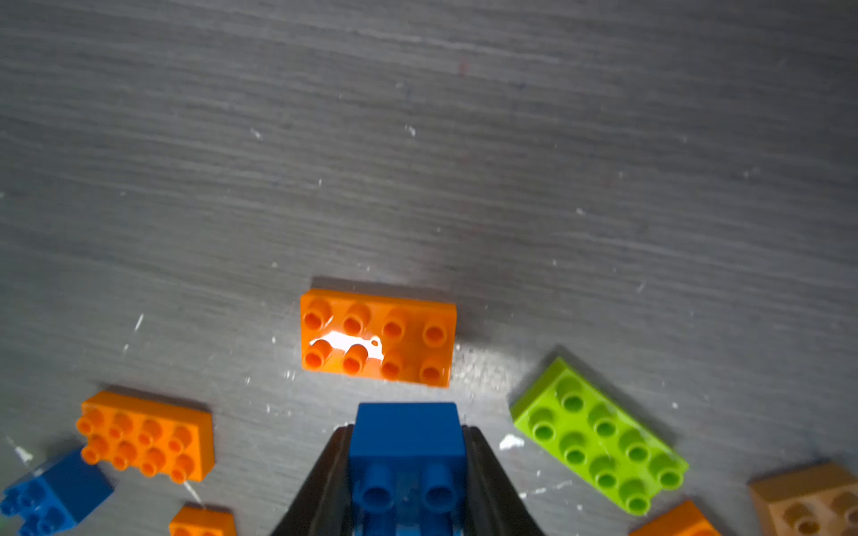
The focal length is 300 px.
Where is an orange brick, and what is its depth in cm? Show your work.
Position in the image: (376, 337)
Opposite edges: (301, 329), (453, 345)
Size in the image = sqrt((453 - 301)^2 + (345 - 329)^2) = 153 px
True size: about 6.0 cm
Depth = focal length * true size / size in the image = 300 * 6.0 / 153 = 11.8 cm
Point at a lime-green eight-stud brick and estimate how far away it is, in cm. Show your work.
Position in the image: (564, 414)
Opposite edges: (575, 471), (624, 412)
Size in the image = sqrt((624 - 575)^2 + (471 - 412)^2) = 77 px
True size: about 3.0 cm
Depth = focal length * true size / size in the image = 300 * 3.0 / 77 = 11.7 cm
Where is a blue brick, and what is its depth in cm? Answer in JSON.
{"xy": [60, 492], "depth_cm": 15.4}
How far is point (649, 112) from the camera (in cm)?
9.9
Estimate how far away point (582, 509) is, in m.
0.138
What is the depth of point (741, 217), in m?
0.103
